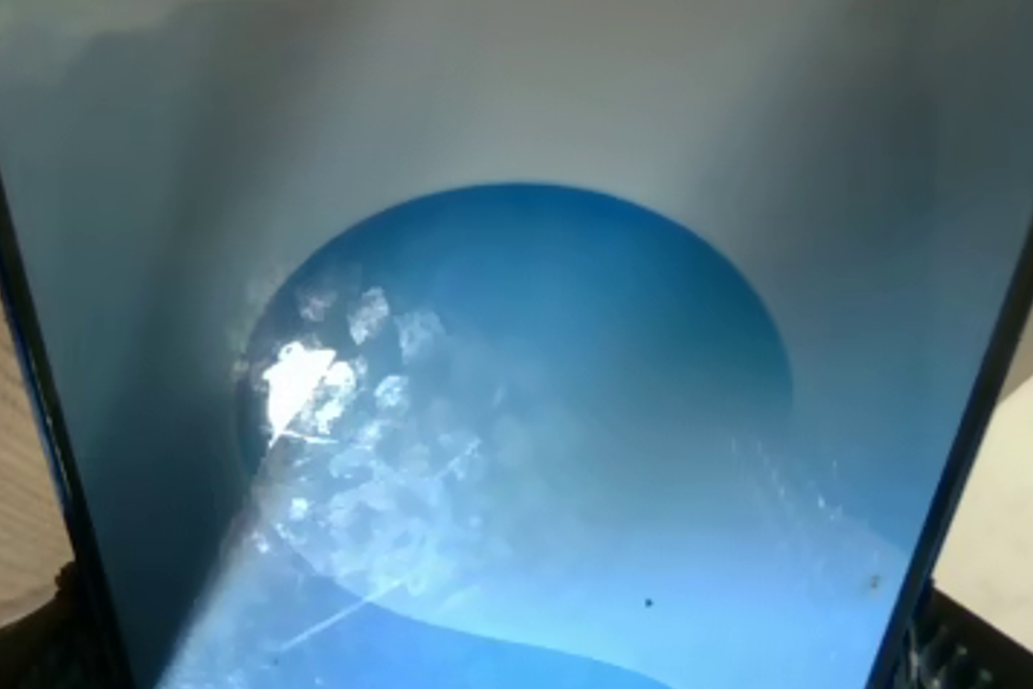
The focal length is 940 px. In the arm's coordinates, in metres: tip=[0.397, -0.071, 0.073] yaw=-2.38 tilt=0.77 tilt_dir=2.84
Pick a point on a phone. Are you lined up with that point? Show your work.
Phone: pixel (530, 366)
Where the gripper would land if it went straight down: (498, 640)
Error right in the picture: about 0.010 m
Error up in the picture: about 0.031 m
Picture right, in the arm's axes = (cos(yaw), sin(yaw)) = (cos(-2.38), sin(-2.38)) = (-0.724, -0.690)
Picture up, in the arm's axes = (-sin(yaw), cos(yaw)) = (0.690, -0.724)
Move = error right * picture right + error up * picture up = 0.010 * (-0.724, -0.690) + 0.031 * (0.690, -0.724) = (0.014, -0.029) m
Goal = tip + move = (0.397, -0.071) + (0.014, -0.029) = (0.411, -0.100) m
Distance to move = sqrt(0.014^2 + (-0.029)^2) = 0.032 m
Lined up (within 0.02 m)? 0.032 >= 0.02, so no
